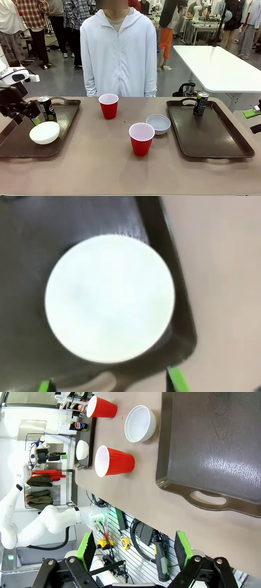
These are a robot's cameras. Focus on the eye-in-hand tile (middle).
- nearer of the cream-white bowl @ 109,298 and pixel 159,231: The cream-white bowl @ 109,298
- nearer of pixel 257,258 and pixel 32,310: Pixel 32,310
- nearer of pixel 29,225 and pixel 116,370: Pixel 29,225
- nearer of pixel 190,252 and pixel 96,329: Pixel 96,329
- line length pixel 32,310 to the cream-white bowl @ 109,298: 9.3 centimeters
